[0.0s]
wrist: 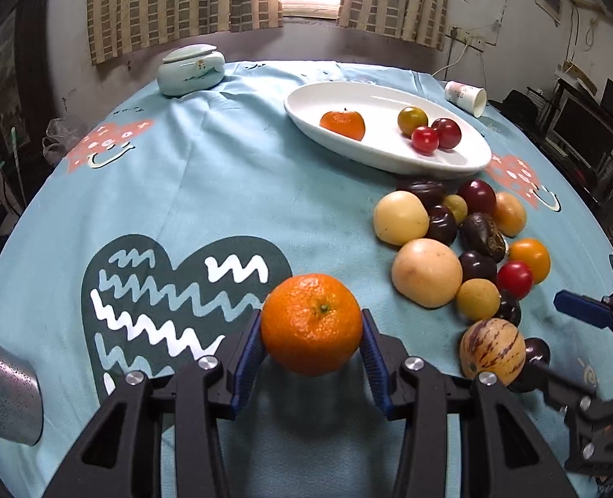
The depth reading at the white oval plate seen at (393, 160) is 18.7cm.
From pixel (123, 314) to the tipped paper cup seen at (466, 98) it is 63.3cm.
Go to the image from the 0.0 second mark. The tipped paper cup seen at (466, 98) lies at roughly 39.1cm from the camera.
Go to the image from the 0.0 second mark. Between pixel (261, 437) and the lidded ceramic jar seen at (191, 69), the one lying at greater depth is the lidded ceramic jar seen at (191, 69).
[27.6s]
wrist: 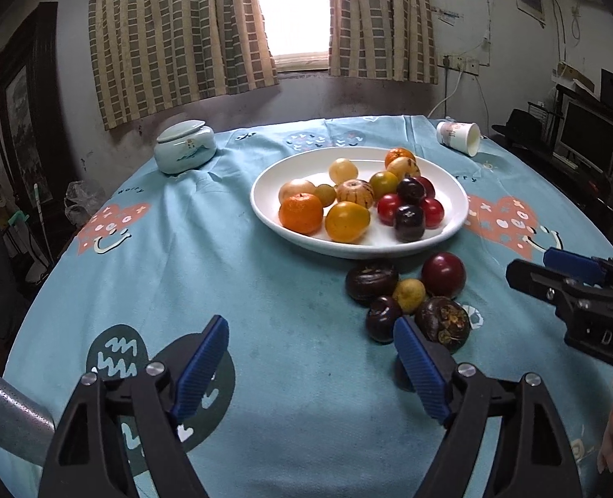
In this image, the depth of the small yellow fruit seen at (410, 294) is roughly 17.6cm.
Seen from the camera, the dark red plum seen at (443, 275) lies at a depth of 17.7cm.
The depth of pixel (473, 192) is 31.2cm.
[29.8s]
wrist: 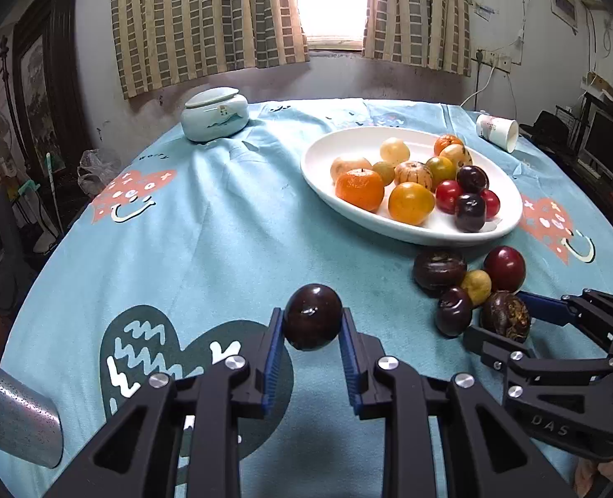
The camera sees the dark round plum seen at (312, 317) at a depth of 10.2cm.
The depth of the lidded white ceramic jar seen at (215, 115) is 38.7cm.
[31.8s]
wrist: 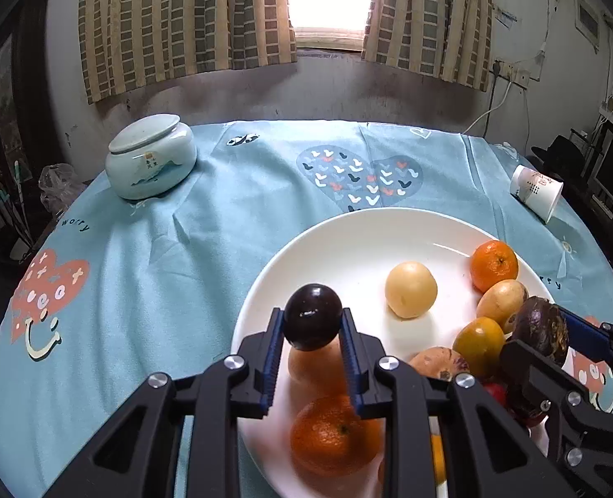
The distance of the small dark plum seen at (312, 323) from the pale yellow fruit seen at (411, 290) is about 8.7cm.
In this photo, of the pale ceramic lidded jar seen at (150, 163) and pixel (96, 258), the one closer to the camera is pixel (96, 258).
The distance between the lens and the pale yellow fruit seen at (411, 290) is 15.7cm.
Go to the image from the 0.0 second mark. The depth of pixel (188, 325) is 12.5cm.
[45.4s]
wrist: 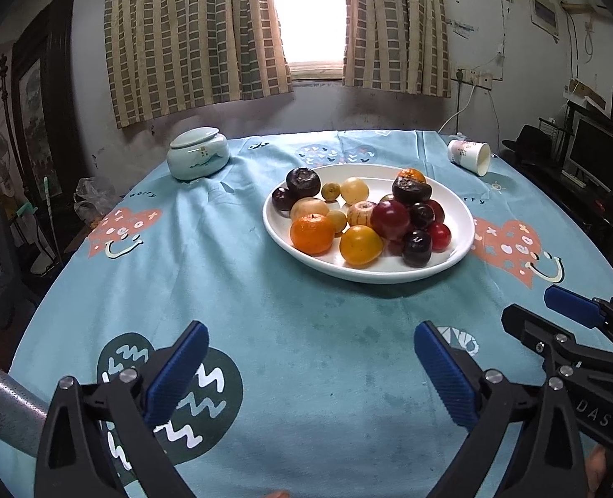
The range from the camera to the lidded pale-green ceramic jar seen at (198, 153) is 43.6cm.
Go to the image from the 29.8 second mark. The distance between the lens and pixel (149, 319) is 16.4cm.
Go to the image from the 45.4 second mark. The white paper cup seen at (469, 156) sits 41.6cm from the camera.
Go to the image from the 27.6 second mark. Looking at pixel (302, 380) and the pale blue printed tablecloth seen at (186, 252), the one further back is the pale blue printed tablecloth seen at (186, 252).
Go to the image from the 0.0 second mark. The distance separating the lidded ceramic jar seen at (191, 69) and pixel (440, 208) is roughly 44.5cm.
